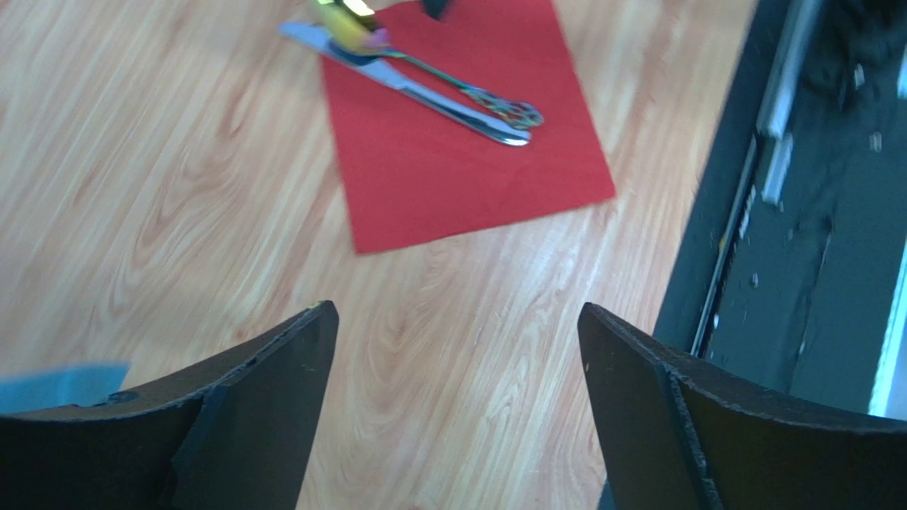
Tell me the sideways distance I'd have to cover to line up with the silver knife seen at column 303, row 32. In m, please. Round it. left: 0.13 m
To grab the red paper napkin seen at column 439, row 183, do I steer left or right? left
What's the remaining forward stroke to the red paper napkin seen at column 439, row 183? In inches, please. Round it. ~7 in
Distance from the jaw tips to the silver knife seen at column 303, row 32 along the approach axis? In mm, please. ~303 mm
